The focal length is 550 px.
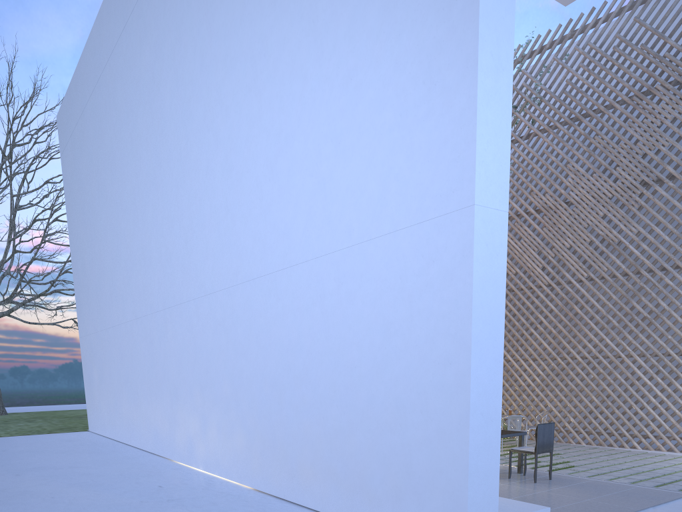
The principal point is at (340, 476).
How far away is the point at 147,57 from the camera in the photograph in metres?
4.51

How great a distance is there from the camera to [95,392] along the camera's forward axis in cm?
768

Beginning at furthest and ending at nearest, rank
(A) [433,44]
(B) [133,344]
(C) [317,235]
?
(B) [133,344], (C) [317,235], (A) [433,44]

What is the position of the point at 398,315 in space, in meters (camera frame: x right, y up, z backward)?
(0.25, 0.71, -2.42)

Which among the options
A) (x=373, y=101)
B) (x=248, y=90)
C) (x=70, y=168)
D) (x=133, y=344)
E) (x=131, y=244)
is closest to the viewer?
(x=373, y=101)

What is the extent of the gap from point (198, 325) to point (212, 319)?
289 mm

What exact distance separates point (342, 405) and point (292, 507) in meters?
0.79

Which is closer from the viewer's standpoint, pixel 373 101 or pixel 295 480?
pixel 373 101

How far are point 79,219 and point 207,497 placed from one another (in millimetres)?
5607

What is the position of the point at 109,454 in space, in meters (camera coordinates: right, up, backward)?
(-2.45, 0.24, -5.81)

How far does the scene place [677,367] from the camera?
509cm

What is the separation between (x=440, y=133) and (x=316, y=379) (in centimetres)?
131

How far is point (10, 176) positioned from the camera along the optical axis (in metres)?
11.5

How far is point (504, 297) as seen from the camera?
2.17 metres

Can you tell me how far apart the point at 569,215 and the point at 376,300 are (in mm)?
4177

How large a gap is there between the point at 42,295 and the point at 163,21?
991cm

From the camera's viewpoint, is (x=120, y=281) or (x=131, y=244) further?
(x=120, y=281)

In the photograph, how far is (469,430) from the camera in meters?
2.16

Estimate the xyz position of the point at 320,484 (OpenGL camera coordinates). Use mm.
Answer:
(-120, -44, -3122)

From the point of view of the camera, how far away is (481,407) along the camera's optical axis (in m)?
2.19

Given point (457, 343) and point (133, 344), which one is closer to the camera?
point (457, 343)

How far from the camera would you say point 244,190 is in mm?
3435

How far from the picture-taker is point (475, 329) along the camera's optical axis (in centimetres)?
210
